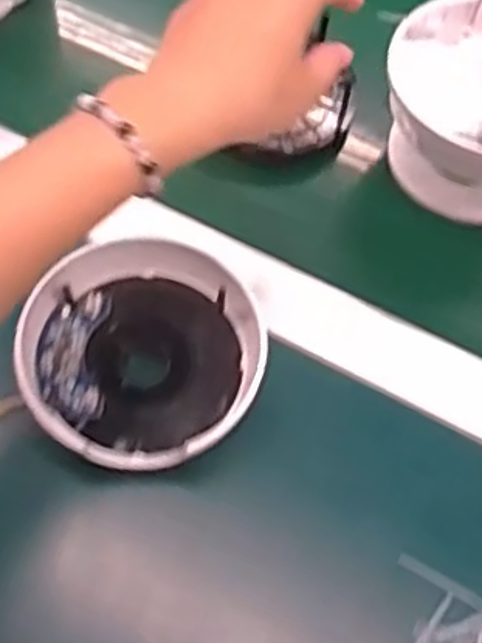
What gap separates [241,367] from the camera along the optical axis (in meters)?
0.435

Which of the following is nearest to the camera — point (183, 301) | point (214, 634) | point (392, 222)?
point (214, 634)

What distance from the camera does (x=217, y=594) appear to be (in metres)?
0.406

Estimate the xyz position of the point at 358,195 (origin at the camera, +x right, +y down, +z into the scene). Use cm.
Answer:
(7.7, -8.3, 57.4)

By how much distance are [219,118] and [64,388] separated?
6.07 inches

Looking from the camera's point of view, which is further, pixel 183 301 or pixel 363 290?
pixel 363 290

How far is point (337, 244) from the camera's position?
0.590m

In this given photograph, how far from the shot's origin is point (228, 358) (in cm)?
43.7

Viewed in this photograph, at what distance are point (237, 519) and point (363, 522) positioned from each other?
5.9 centimetres

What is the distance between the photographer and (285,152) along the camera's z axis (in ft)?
1.654

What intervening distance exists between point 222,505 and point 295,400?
6.2cm

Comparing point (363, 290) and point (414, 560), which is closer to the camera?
point (414, 560)

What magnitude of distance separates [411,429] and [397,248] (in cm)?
19.2

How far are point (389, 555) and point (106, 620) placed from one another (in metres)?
0.133

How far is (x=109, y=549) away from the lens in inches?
16.04

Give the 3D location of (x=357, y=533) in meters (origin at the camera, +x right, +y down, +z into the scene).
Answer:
(0.054, 0.099, 0.415)

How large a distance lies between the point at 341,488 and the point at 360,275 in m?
0.212

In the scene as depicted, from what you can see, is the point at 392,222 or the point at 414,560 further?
the point at 392,222

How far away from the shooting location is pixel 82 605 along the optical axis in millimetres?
396

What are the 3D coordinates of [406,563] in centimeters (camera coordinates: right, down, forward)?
(7.6, 11.1, 40.9)

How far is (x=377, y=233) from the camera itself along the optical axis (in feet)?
1.916

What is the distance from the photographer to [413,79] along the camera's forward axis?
1.490 feet

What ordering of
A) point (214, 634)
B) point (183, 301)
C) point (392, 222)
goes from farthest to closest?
1. point (392, 222)
2. point (183, 301)
3. point (214, 634)
